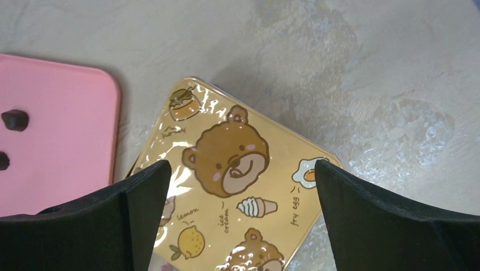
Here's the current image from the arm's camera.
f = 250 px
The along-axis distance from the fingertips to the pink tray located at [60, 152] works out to 12.0 cm.
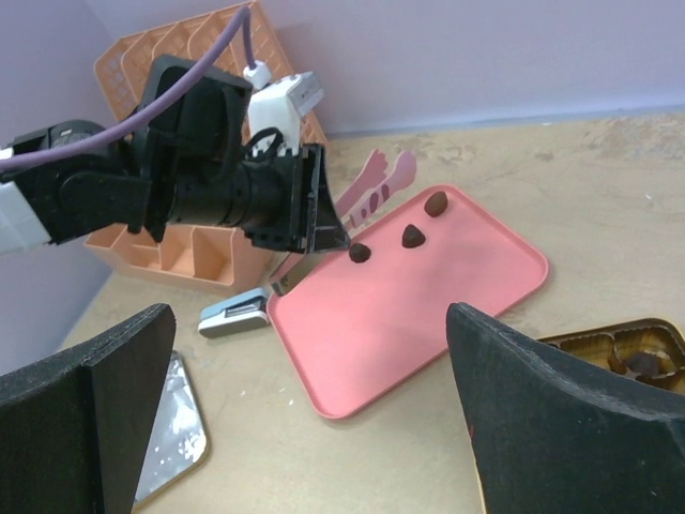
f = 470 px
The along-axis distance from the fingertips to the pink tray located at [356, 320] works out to 22.4 cm.
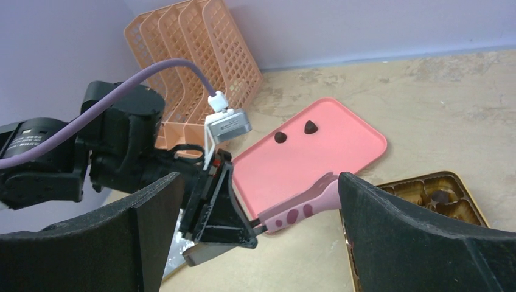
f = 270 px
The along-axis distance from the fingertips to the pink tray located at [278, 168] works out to 25.2 cm.
